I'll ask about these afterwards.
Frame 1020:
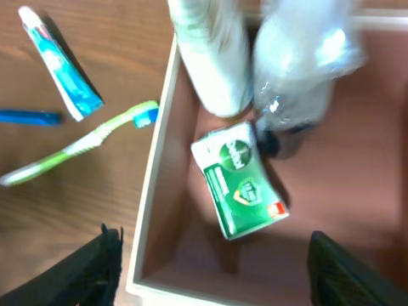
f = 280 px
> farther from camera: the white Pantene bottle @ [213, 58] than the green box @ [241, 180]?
No.
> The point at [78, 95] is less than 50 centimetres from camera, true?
Yes.
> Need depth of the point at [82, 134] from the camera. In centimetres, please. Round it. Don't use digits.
Thirty centimetres.
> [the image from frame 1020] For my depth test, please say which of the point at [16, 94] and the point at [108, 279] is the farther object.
The point at [16, 94].
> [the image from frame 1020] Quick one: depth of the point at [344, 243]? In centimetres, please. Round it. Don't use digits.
Twenty-three centimetres.
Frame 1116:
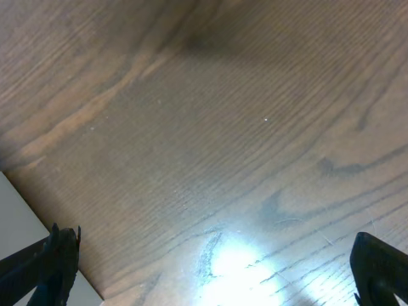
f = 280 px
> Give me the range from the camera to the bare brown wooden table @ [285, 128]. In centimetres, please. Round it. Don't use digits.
Twenty-eight centimetres.
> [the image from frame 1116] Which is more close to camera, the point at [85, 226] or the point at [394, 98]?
The point at [394, 98].
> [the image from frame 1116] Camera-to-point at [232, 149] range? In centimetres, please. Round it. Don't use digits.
Twenty-nine centimetres.
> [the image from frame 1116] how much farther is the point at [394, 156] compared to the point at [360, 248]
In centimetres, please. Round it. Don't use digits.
Eighteen centimetres.
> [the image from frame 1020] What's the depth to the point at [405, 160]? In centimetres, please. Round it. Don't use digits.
Twenty-three centimetres.
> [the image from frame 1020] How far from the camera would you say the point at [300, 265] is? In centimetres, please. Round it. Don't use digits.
Twenty-three centimetres.
